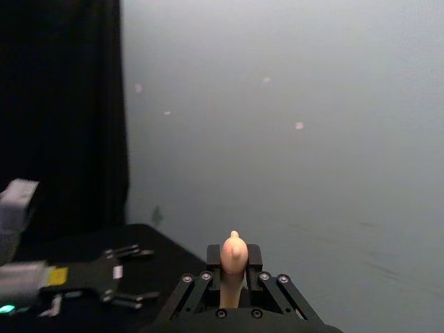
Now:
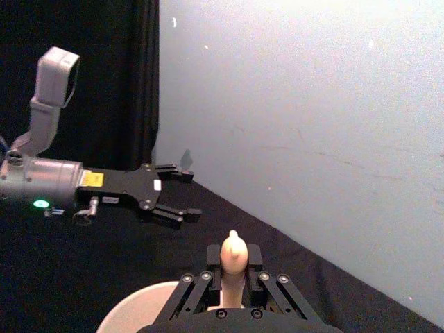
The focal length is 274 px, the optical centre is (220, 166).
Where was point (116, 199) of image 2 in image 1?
[79, 292]
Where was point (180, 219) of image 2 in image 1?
[138, 306]
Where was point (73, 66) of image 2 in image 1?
[32, 195]
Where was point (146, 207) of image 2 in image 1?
[106, 298]
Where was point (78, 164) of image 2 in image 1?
[41, 264]
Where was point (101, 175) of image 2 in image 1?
[64, 270]
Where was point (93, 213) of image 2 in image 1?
[56, 313]
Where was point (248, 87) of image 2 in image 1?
[205, 153]
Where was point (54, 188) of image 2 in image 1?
[18, 293]
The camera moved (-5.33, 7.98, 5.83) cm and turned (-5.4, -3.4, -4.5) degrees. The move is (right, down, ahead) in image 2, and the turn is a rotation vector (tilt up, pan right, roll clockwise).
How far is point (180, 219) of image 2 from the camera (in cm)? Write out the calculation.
Same point in image 1: (138, 306)
Lens distortion: small
Without the rotation = (138, 306) rotated by (5.4, 3.4, 4.5) degrees = (149, 267)
Disparity in y = 267 - 219 = 48 px
Pixels from centre = 267 - 166 = 101 px
Depth = (focal length * move down - pixels from centre * move ahead) / disparity = (274 * 7.98 - 101 * 5.83) / 48 = (2186.52 - 588.83) / 48 = 1597.69 / 48 = 33.3 cm
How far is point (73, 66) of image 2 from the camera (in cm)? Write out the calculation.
Same point in image 1: (32, 195)
Lens distortion: small
Without the rotation = (32, 195) rotated by (5.4, 3.4, 4.5) degrees = (55, 155)
Disparity in y = 155 - 66 = 89 px
Pixels from centre = 155 - 166 = -11 px
Depth = (focal length * move down - pixels from centre * move ahead) / disparity = (274 * 7.98 - (-11) * 5.83) / 89 = (2186.52 - (-64.13)) / 89 = 2250.65 / 89 = 25.3 cm
